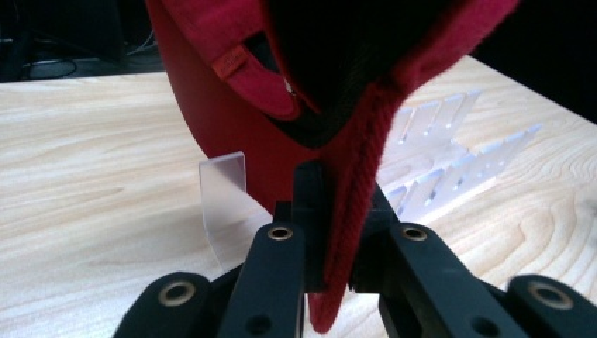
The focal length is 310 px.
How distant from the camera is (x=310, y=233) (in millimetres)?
80
